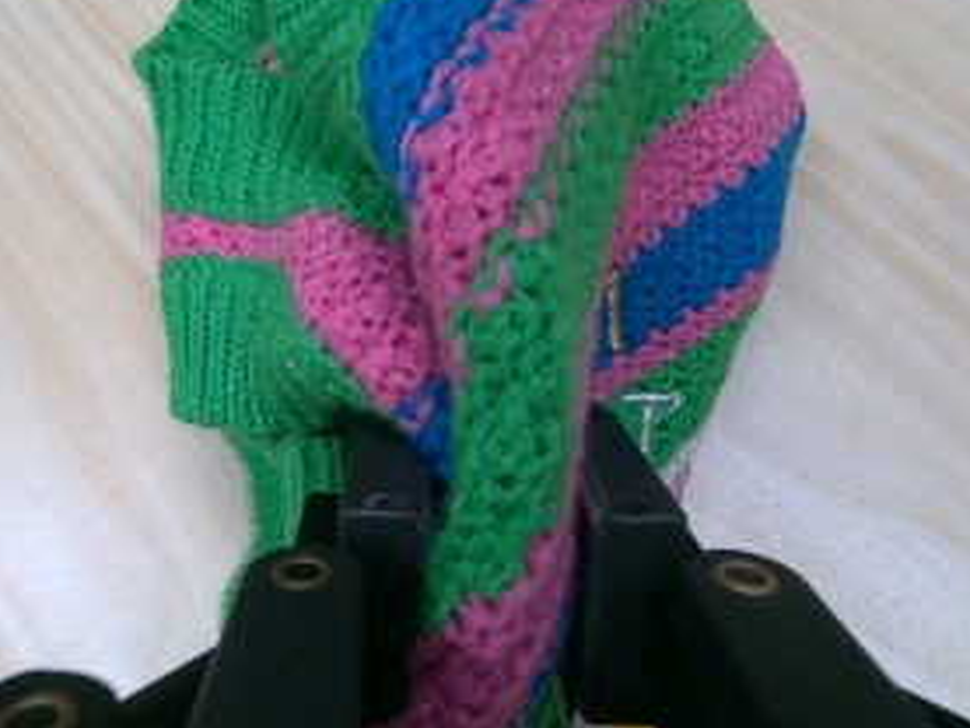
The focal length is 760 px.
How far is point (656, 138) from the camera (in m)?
0.10
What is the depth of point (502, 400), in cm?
7.1
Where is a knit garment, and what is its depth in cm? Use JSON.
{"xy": [477, 159], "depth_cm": 7.2}
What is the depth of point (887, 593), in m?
0.13
